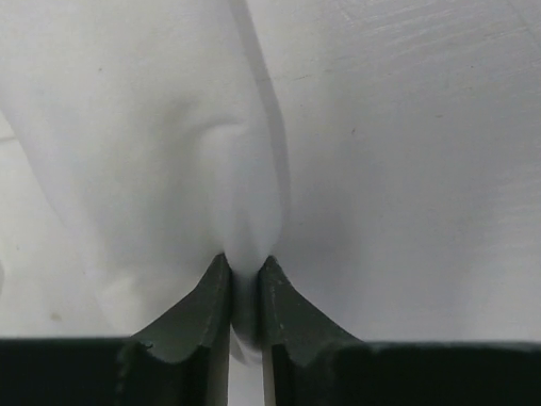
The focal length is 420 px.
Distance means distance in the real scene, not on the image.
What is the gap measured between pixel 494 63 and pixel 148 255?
4.78 inches

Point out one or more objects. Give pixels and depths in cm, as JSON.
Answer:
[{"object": "t-shirt", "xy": [143, 135], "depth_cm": 13.4}]

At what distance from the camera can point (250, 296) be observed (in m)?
0.136

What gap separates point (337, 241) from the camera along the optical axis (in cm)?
13.4

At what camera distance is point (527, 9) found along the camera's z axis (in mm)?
99

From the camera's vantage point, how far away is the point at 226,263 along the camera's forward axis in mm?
135

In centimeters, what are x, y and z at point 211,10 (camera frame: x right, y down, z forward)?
(-1.6, -5.1, 11.2)

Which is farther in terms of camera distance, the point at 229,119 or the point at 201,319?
the point at 229,119

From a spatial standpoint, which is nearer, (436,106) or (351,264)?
(436,106)

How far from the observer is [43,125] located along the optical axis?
137 mm

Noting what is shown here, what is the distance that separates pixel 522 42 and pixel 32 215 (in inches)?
6.62

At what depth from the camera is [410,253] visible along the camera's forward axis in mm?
130

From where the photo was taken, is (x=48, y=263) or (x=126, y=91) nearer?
(x=126, y=91)

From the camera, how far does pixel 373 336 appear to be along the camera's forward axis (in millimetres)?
145

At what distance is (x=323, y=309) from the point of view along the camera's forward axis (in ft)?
0.479

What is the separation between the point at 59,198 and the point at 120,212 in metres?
0.024

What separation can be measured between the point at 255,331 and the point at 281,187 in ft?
0.159

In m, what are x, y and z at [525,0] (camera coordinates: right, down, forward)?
(0.058, -0.046, 0.099)
